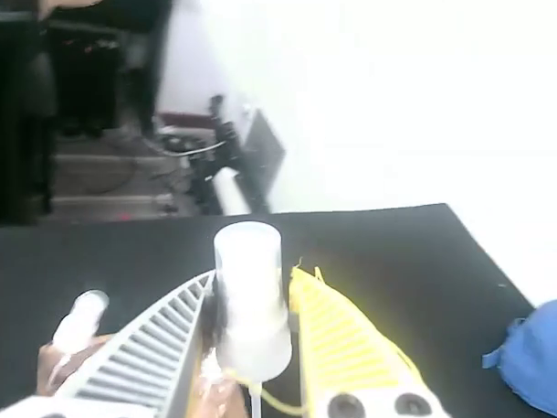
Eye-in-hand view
[request] Is it point (197, 161) or point (378, 243) that's farther from the camera?
[reply] point (197, 161)
[request] Is it point (28, 265) or point (341, 14) that's farther from the camera?
[reply] point (341, 14)
[request] Is it point (378, 407) or point (381, 72) that's farther from the camera?
[reply] point (381, 72)
[request] If I'm looking through this camera, how far away is point (451, 325)?
[reply] 60.2 centimetres
[request] Please determine how far apart point (378, 407) and point (28, 265) are.
[reply] 47.4 centimetres
